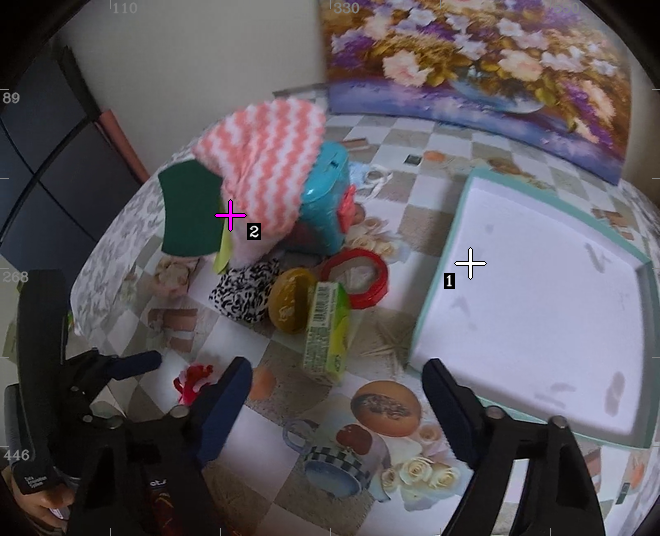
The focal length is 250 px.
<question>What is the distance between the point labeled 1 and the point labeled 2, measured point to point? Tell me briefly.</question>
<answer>Roughly 207 millimetres.</answer>
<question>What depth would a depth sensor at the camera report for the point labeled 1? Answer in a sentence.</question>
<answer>That's 203 millimetres.</answer>
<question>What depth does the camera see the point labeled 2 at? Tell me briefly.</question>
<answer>Roughly 182 millimetres.</answer>
